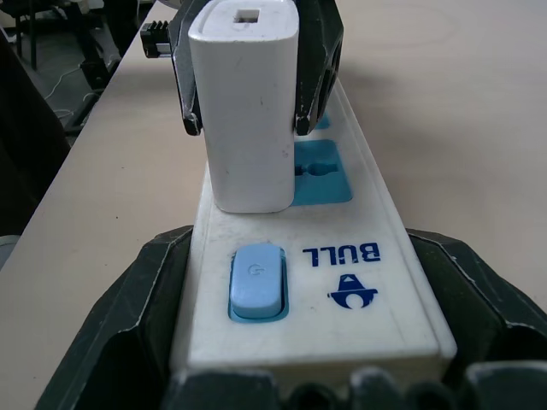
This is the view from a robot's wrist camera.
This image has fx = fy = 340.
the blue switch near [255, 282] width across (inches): 0.5
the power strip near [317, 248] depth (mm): 81
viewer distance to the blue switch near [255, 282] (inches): 2.8
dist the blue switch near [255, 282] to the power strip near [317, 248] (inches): 0.7
